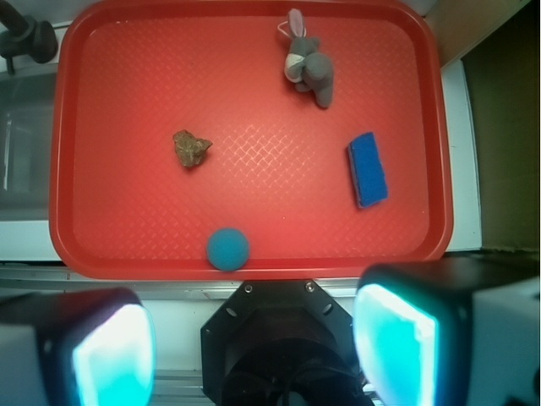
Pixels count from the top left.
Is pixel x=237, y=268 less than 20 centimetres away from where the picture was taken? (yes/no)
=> No.
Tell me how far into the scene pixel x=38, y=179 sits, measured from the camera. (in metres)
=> Around 0.269 metres.
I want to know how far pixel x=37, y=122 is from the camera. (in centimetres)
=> Around 27.2 centimetres.
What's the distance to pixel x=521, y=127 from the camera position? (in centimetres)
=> Around 22.9 centimetres.
